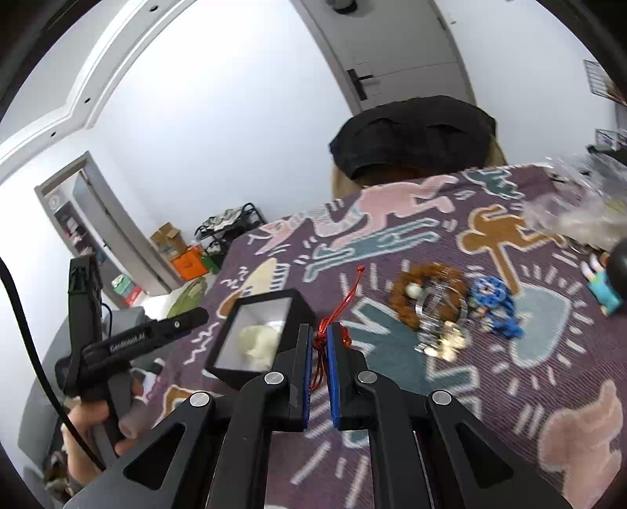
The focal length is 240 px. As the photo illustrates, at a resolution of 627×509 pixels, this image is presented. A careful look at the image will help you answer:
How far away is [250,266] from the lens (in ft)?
1.670

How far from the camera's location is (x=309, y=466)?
172mm

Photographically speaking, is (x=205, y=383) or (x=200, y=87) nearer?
(x=205, y=383)

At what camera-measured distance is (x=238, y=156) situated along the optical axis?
1652 millimetres

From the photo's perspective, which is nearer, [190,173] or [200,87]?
[200,87]

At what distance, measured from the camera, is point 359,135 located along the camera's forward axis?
1.934ft

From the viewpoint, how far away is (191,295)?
2252 mm

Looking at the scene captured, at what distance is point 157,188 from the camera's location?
190.8cm

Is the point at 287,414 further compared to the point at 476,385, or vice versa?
the point at 476,385

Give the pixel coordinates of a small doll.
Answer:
[607,282]

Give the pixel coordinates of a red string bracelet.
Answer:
[345,301]

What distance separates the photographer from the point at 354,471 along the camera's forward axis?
0.507 ft

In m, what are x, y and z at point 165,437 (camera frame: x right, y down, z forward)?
(-0.042, 0.046, 0.044)

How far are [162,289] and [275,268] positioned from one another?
2.906 metres

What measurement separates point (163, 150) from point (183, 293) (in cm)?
152.3

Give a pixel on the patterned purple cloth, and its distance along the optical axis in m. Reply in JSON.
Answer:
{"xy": [509, 352], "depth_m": 0.167}

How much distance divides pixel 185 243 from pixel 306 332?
2.693m

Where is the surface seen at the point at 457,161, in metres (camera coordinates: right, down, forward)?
(0.341, -0.265, 0.474)

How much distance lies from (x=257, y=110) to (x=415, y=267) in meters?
1.672

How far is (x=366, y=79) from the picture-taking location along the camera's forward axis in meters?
1.157
